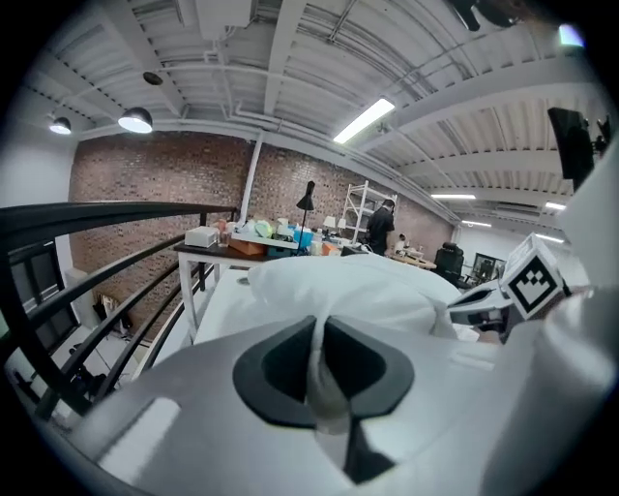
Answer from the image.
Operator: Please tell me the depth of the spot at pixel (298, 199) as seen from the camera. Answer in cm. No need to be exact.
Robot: 297 centimeters
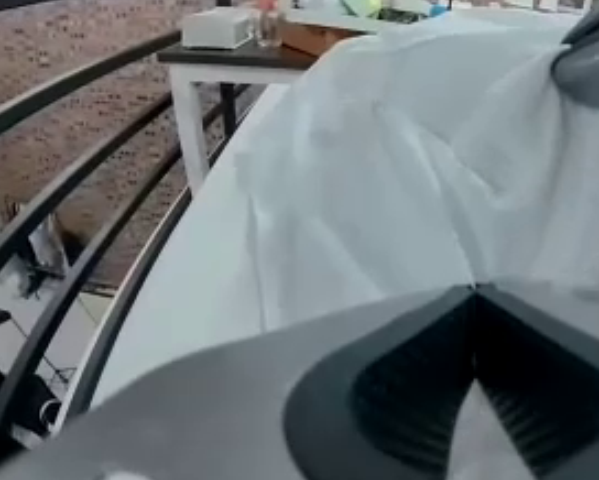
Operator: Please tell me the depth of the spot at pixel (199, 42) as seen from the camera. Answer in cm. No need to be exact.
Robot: 81 centimeters
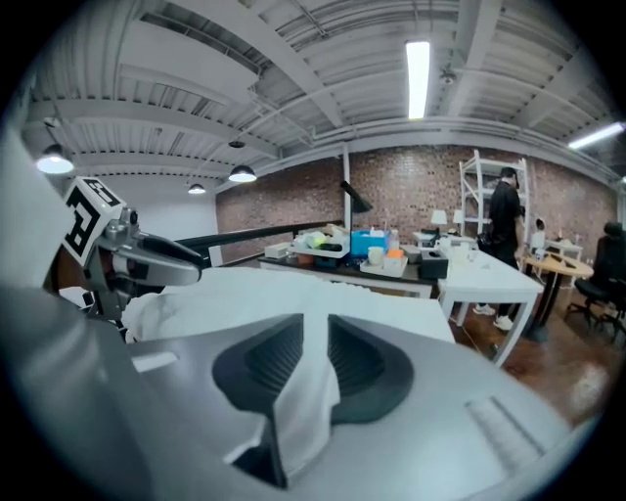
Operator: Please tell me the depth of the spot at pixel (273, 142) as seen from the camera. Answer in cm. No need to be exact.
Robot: 315 centimeters
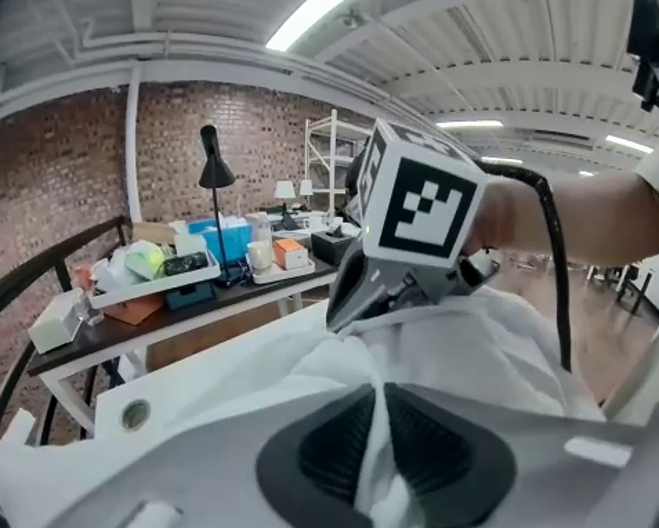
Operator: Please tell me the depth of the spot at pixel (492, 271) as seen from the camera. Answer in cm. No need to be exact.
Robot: 17 centimeters
